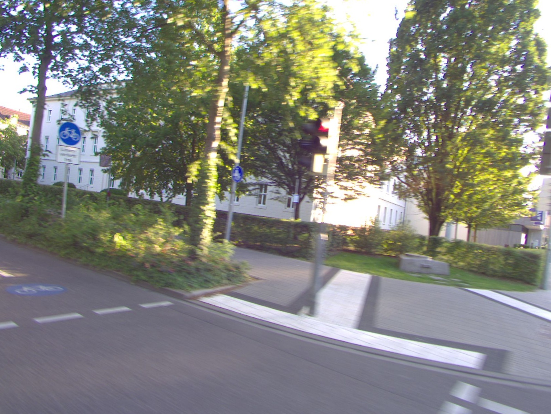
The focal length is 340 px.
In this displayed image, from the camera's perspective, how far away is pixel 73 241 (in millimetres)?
7652

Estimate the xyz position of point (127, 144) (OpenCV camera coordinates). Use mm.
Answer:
(-7382, -3022, 17045)

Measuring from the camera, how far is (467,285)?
35.4ft

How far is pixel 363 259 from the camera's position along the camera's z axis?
13260 mm

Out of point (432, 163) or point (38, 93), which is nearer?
point (38, 93)

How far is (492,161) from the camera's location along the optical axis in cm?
1595

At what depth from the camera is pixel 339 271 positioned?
33.6ft

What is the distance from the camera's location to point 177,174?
20214 mm

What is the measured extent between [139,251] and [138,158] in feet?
41.4

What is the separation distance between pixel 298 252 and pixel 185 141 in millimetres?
11608

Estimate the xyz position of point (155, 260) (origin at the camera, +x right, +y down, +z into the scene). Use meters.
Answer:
(-2.39, 1.03, 6.72)

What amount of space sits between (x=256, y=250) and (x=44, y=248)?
6.71m

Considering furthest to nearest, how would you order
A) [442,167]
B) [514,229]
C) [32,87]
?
1. [514,229]
2. [442,167]
3. [32,87]

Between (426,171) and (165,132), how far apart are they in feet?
45.0

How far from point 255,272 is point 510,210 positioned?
2802 cm

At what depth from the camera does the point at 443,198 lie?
58.6ft

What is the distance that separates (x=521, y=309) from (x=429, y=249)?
733 centimetres

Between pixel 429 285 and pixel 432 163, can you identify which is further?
pixel 432 163

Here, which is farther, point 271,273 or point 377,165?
point 377,165

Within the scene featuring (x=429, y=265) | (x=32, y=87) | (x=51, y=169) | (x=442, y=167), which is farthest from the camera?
(x=51, y=169)

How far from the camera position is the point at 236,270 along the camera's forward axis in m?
7.39

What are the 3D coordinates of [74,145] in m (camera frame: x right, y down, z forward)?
(-5.27, -1.55, 8.94)

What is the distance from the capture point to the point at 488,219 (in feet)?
88.5
